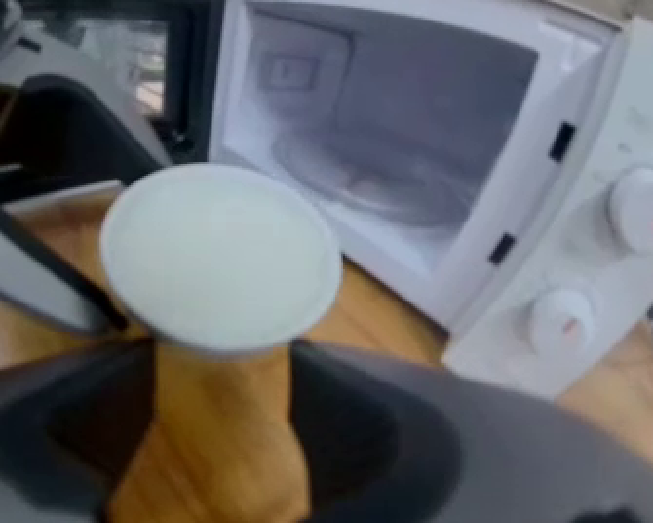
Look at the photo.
[request] What is the depth separation between the point at (28, 63) and the point at (353, 98), the farther of the two?
[reply] 42.9 centimetres
[request] What's the depth of the point at (416, 79) in this frame?
[reply] 43.2 centimetres
[request] Compute the norm of the vector from the point at (215, 47) to the point at (353, 98).
[reply] 29.3 centimetres
